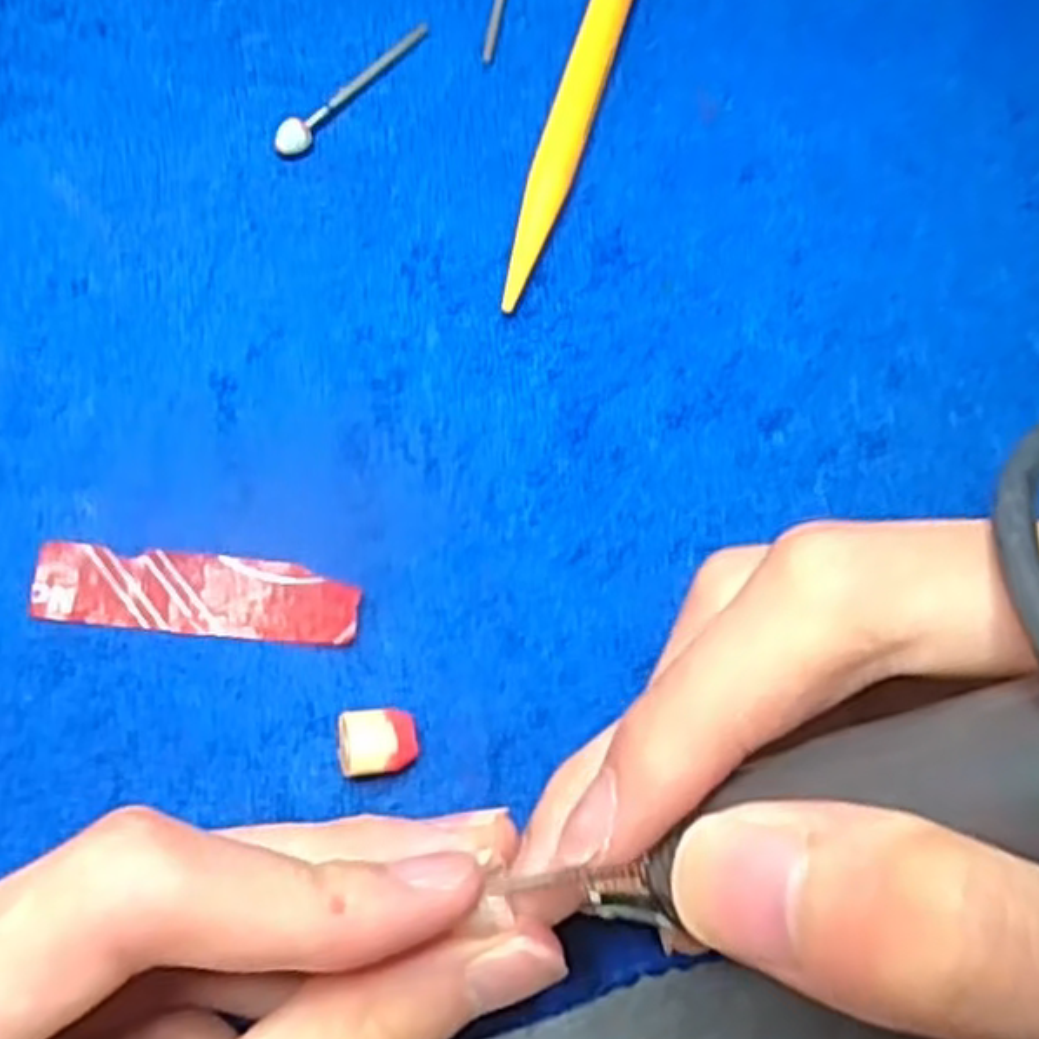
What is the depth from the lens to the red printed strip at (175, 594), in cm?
20.9
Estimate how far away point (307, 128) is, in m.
0.24
